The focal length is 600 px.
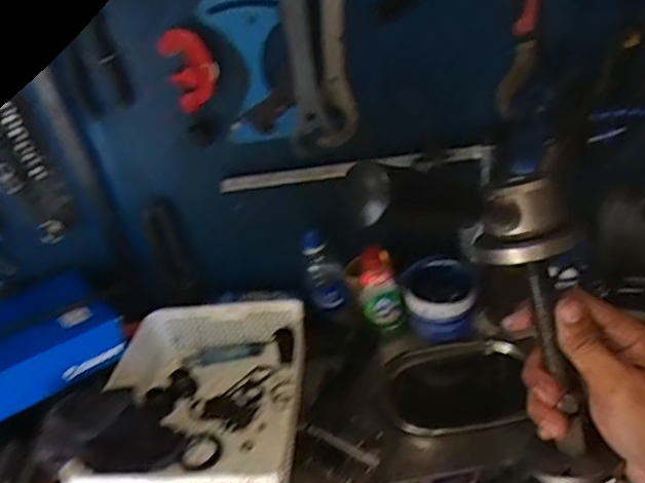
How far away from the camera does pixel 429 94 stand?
3.067 ft

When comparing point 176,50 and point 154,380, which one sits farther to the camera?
point 154,380

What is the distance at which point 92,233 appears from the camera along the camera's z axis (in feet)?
2.945

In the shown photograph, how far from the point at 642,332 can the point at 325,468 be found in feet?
1.490

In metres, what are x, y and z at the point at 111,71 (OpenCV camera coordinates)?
(-0.269, -0.217, 0.774)

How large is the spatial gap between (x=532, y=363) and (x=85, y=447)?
495mm

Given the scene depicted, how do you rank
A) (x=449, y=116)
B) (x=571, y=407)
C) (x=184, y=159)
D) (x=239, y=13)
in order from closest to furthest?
(x=571, y=407) → (x=239, y=13) → (x=184, y=159) → (x=449, y=116)

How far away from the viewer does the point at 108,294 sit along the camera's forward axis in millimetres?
938

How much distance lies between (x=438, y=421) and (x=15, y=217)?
27.87 inches

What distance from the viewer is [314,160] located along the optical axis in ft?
2.775

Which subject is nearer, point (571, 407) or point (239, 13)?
point (571, 407)

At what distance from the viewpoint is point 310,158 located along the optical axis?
0.845 m

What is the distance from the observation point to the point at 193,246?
3.007ft

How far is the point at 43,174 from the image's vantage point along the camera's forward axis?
32.67 inches

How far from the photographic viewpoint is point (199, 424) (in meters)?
0.796

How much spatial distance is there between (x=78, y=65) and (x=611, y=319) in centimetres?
69.1

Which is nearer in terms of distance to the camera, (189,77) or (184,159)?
(189,77)

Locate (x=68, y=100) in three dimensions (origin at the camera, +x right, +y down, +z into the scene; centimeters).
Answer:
(-33.4, -18.6, 79.9)

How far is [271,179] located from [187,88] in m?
0.169

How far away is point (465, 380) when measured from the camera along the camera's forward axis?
0.932 m

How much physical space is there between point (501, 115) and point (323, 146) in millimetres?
257

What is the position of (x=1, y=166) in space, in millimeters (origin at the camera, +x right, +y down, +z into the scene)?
(-432, -100, 817)

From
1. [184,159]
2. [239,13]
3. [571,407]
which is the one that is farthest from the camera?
[184,159]
